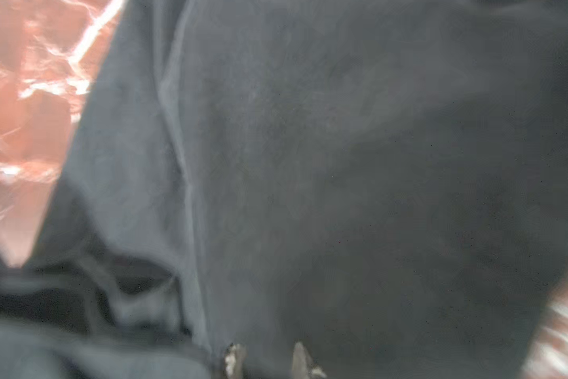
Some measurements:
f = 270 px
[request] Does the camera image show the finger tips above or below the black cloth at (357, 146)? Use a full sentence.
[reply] The finger tips appear below the black cloth at (357, 146) in the camera image.
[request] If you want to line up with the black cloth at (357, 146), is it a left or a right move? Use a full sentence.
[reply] With the gripper as reference, the black cloth sits to the right.
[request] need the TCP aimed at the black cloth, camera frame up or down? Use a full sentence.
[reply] To be aimed dead at the black cloth, I should move in my camera view up.
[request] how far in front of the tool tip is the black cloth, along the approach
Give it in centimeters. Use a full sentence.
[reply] In the gripper's forward direction, the gap from the tips to the black cloth measures 6.0 cm.
